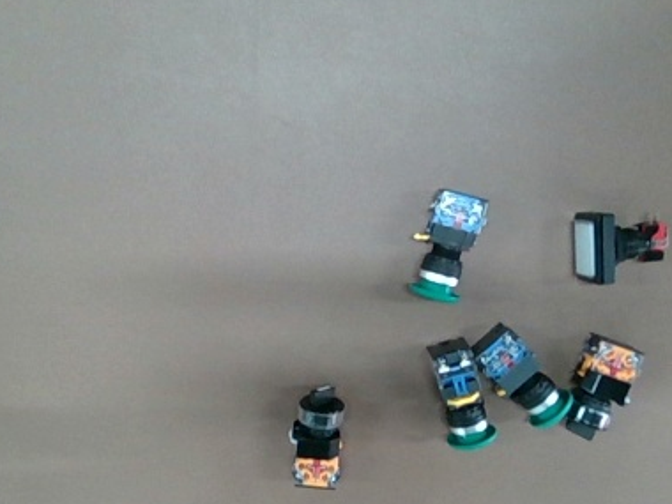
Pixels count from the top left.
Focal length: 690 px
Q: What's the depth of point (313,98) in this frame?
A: Approximately 19.6 inches
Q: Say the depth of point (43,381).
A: Approximately 20.7 inches
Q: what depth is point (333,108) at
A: Approximately 19.7 inches
